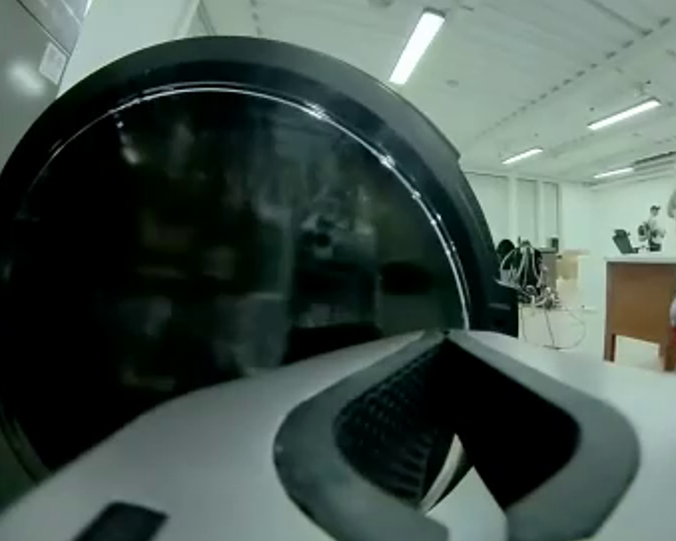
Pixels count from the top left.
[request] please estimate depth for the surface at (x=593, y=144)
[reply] 382 cm
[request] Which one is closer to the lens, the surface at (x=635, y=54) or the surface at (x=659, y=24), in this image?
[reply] The surface at (x=659, y=24)
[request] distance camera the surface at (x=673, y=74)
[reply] 156 cm
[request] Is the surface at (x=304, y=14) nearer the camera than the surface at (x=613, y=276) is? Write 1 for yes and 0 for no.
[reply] 0
